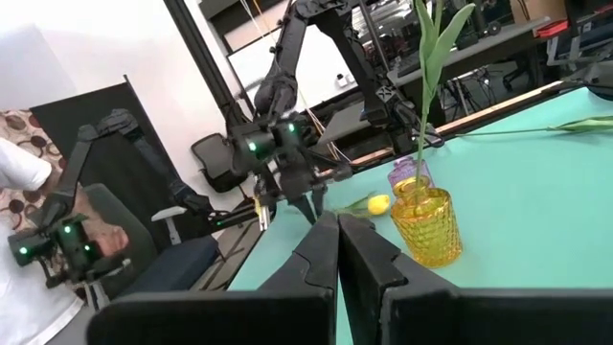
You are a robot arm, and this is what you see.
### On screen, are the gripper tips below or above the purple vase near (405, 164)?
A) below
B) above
A

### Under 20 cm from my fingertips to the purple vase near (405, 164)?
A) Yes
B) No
B

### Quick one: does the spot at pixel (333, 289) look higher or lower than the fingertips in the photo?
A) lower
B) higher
A

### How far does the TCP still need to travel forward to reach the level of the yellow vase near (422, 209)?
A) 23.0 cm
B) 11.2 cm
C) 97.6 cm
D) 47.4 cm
A

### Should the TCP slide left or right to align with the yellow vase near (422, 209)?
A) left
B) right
B

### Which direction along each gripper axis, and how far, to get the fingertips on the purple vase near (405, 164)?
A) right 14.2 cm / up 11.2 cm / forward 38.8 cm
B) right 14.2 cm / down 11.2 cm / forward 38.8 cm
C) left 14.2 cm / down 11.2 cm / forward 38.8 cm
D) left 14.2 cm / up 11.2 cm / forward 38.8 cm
B

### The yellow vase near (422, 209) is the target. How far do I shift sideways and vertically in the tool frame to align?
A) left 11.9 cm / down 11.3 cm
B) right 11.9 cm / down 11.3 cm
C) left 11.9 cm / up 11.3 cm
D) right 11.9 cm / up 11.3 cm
B

